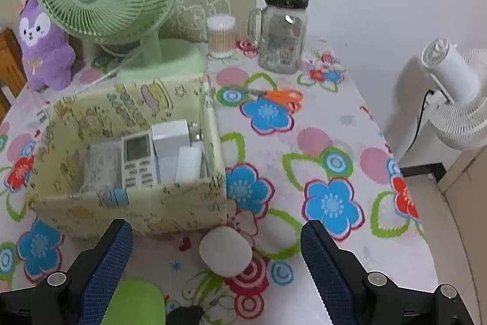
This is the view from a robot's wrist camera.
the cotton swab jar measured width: 5.4 cm
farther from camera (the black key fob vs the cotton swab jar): The cotton swab jar
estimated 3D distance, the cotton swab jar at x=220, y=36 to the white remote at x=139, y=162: 28.7 cm
